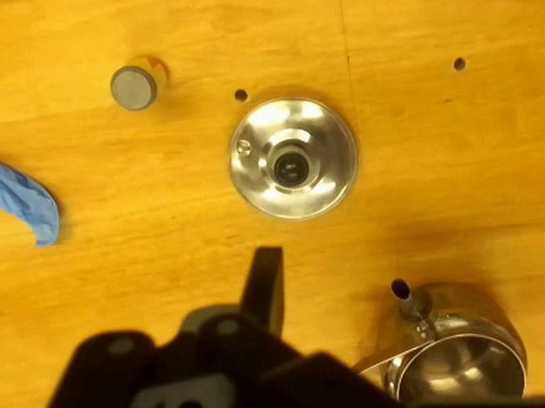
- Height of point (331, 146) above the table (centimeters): 1.5
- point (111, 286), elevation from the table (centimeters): 0.0
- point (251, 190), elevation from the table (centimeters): 1.7
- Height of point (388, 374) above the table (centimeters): 6.7
